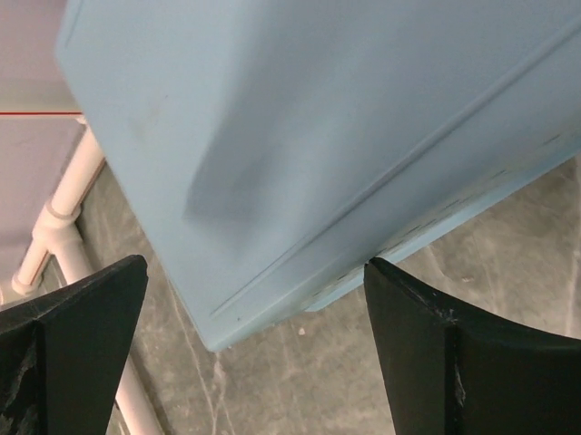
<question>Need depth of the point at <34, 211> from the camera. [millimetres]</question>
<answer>479 mm.</answer>
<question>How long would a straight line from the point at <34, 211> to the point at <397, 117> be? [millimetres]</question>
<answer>508 mm.</answer>
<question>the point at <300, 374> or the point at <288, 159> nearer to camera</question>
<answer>The point at <288, 159>.</answer>
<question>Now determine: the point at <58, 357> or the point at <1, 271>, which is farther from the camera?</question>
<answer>The point at <1, 271>.</answer>
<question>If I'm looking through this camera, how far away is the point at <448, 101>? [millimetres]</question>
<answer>108 mm.</answer>
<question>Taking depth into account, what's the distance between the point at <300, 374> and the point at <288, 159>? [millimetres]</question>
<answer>171 mm.</answer>
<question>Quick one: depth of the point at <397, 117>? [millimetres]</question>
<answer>116 mm.</answer>
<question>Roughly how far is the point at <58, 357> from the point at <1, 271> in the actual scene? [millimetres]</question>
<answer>548 mm.</answer>
